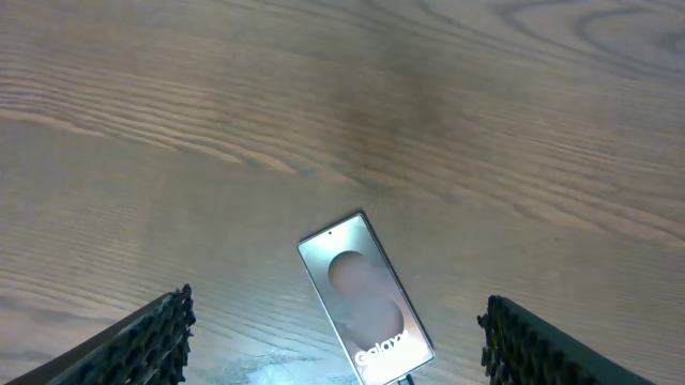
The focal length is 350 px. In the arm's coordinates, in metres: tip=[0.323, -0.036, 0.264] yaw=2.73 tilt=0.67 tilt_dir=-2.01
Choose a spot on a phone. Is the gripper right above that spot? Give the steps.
Phone: pixel (383, 338)
Spot straight below the gripper: (337, 280)
Error right in the picture ≈ 0.048 m
Error up in the picture ≈ -0.057 m
Picture right, in the arm's axes = (cos(yaw), sin(yaw)) = (cos(2.73), sin(2.73)) = (-0.916, 0.400)
Picture up, in the arm's axes = (-sin(yaw), cos(yaw)) = (-0.400, -0.916)
Move = error right × picture right + error up × picture up = 0.048 × (-0.916, 0.400) + (-0.057) × (-0.400, -0.916) = (-0.021, 0.071) m
Goal = tip + move = (0.323, -0.036) + (-0.021, 0.071) = (0.302, 0.035) m
Length of the move = √((-0.021)² + 0.071²) = 0.074 m
Lined up (within 0.02 m)? 0.074 ≥ 0.02, so no
